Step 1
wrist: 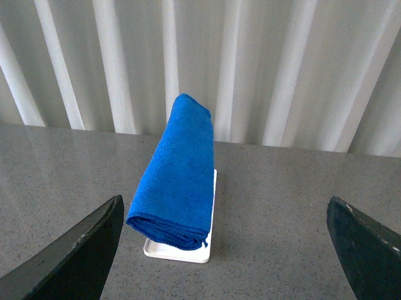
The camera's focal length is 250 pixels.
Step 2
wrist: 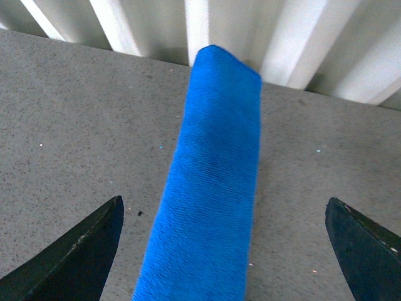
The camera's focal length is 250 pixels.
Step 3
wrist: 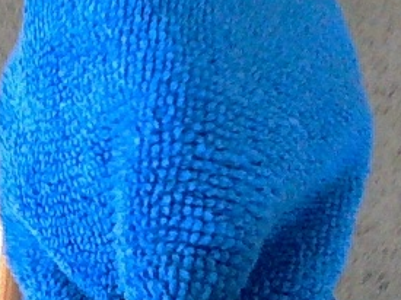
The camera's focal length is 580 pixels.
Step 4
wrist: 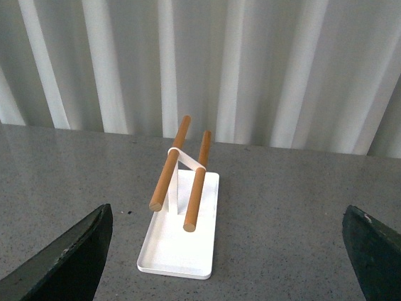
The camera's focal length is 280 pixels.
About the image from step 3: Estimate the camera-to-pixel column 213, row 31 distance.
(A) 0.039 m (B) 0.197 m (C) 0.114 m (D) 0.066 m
C
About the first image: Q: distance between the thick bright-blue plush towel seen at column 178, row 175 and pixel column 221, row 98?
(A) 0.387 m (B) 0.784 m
A
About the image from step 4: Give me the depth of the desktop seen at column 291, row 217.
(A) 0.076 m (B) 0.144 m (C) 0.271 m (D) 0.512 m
D
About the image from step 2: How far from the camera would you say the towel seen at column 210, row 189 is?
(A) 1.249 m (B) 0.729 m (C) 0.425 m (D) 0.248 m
D
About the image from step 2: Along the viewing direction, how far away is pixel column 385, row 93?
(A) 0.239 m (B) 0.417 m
B
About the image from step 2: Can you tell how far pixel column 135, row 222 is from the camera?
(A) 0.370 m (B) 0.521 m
A
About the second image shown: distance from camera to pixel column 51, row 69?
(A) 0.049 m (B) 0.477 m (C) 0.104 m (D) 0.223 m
B
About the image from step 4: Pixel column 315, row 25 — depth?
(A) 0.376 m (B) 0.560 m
B
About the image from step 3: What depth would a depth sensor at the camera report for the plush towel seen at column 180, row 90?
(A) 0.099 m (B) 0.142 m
A
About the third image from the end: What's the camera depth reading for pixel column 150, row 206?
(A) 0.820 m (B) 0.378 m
B
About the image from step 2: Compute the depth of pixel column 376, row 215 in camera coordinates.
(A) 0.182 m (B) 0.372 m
B
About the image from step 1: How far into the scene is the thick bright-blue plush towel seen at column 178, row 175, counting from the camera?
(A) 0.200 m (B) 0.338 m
B
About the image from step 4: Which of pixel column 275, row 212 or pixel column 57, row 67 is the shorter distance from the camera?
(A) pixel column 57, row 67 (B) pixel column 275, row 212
B
